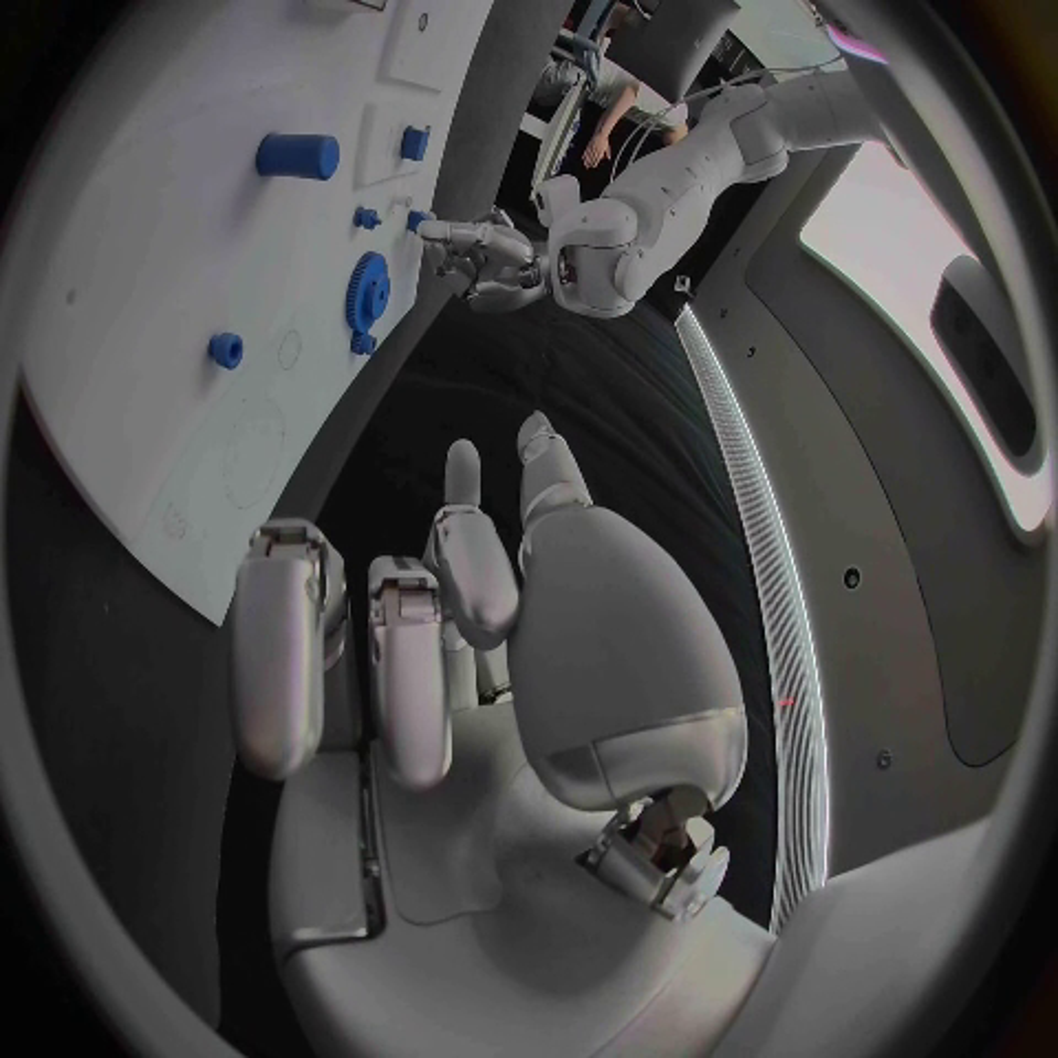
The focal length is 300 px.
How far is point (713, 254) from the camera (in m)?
2.120
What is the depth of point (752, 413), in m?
1.526
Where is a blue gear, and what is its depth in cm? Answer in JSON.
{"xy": [369, 285], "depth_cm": 20.5}
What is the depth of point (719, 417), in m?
1.747
